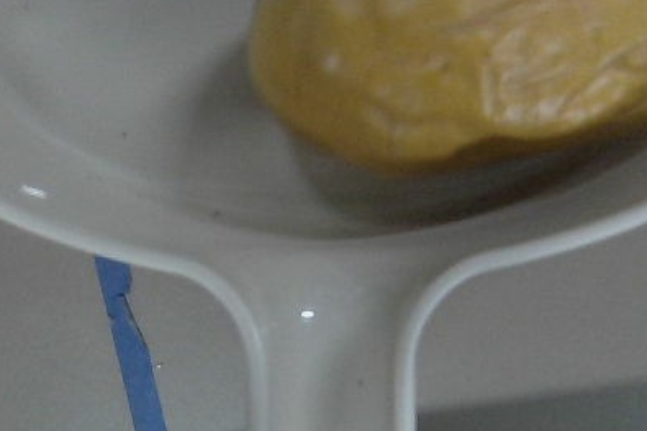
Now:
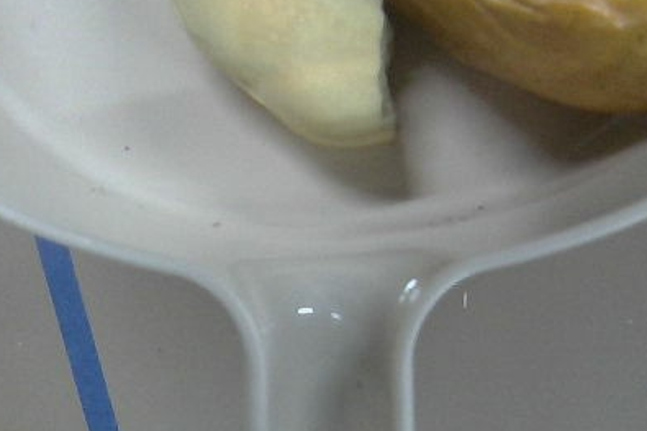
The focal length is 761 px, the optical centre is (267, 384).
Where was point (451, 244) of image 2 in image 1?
moved
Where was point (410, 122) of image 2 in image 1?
out of view
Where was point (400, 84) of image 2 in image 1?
out of view
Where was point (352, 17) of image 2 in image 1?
out of view
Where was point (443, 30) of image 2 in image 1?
out of view
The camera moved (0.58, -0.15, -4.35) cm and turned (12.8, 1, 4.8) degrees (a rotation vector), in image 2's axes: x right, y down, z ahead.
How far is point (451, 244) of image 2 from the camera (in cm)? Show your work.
Match in image 1: it moved, so can't triangulate
Depth by eye ≈ 16.3 cm
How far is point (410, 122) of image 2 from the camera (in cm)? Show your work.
Match in image 1: out of view, so can't triangulate
Depth by eye ≈ 19.0 cm
